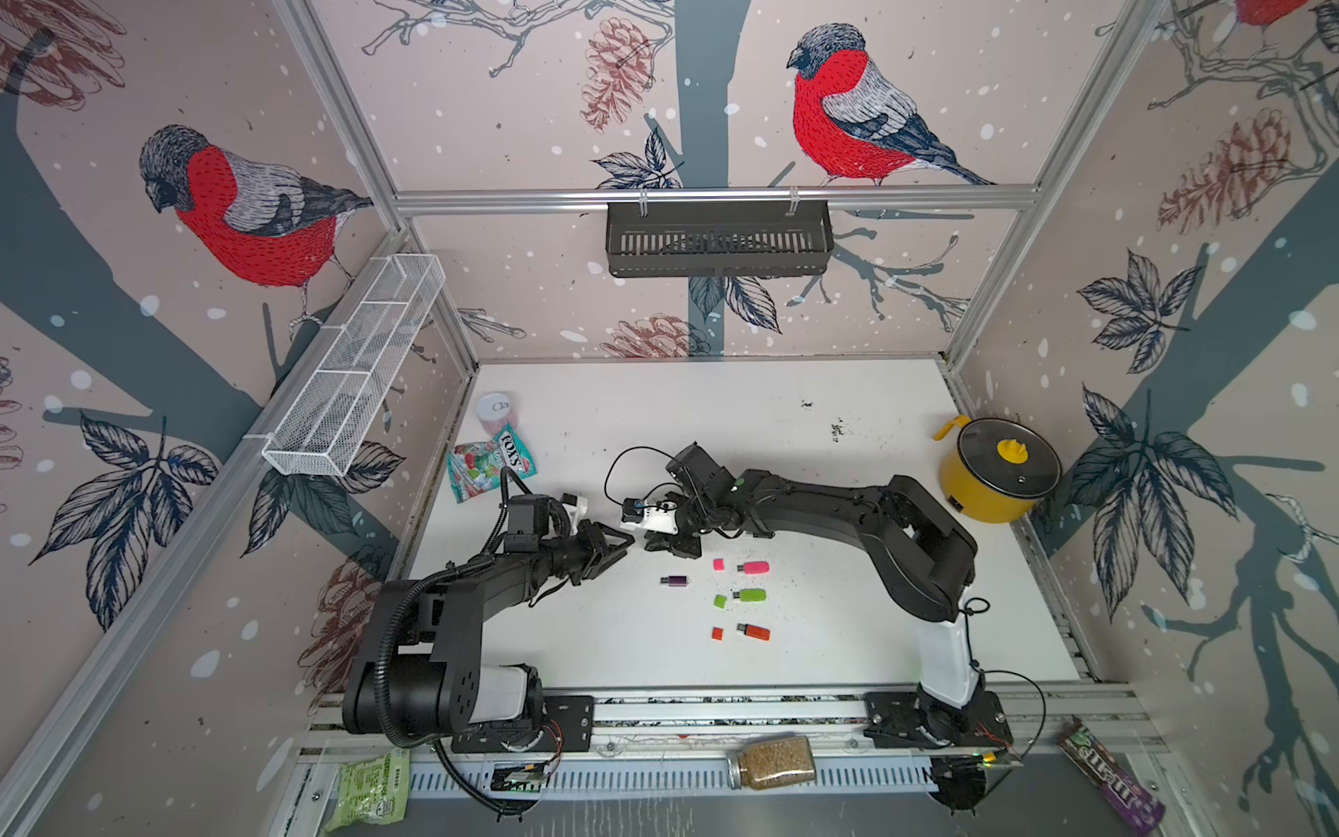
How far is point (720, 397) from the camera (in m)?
1.165
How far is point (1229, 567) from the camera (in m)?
0.609
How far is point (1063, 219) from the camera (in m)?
0.928
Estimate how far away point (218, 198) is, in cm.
62.7
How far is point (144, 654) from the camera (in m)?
0.491
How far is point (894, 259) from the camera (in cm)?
108.2
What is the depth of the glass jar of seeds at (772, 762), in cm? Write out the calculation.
Physical size ≈ 11.8 cm
Opposite edges: (727, 762), (816, 762)
Size in the image = 816 - 727 = 89 px
Focal length ≈ 510 px
Depth = focal length · physical size / size in the image = 510 · 11.8 / 89 = 67.6 cm
